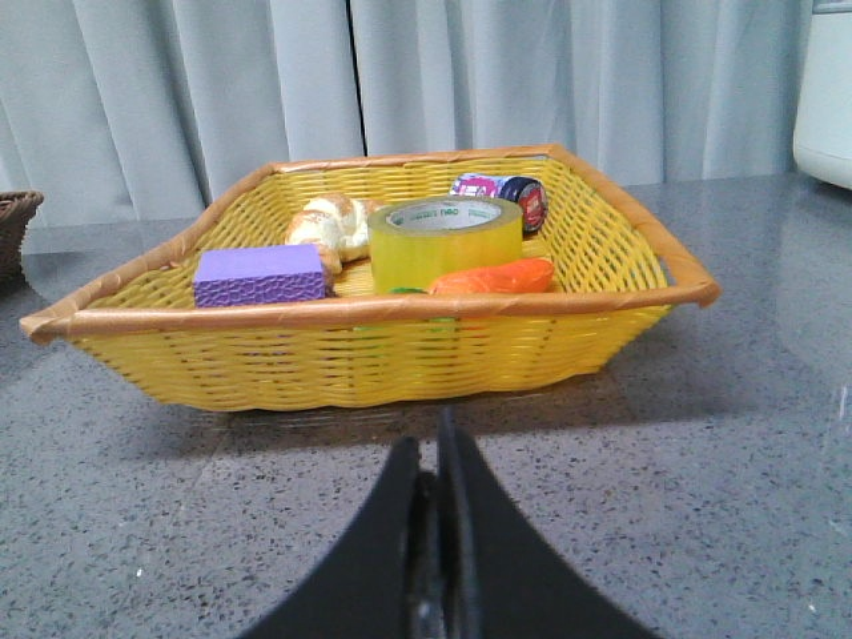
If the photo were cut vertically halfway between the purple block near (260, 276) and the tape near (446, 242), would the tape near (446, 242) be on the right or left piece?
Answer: right
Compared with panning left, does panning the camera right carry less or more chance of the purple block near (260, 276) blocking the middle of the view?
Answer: less
